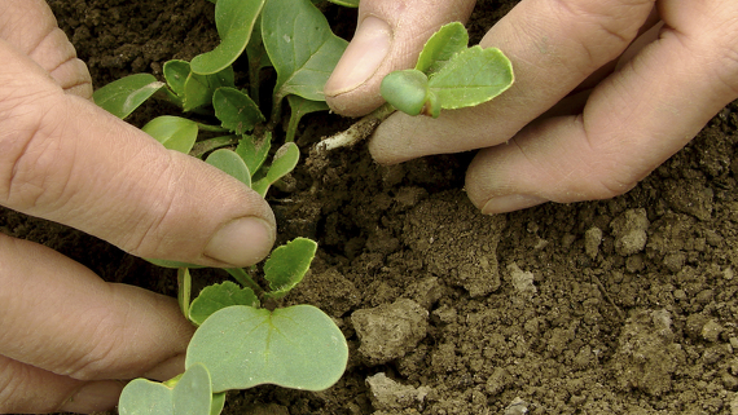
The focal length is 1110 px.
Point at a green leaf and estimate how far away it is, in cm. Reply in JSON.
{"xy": [269, 348], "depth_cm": 19.7}
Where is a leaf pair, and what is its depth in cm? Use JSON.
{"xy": [448, 75], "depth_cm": 19.1}
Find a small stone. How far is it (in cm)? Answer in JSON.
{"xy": [390, 330], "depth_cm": 21.3}
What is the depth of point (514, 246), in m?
0.22
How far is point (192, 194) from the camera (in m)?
0.20
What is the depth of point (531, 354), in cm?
21.0
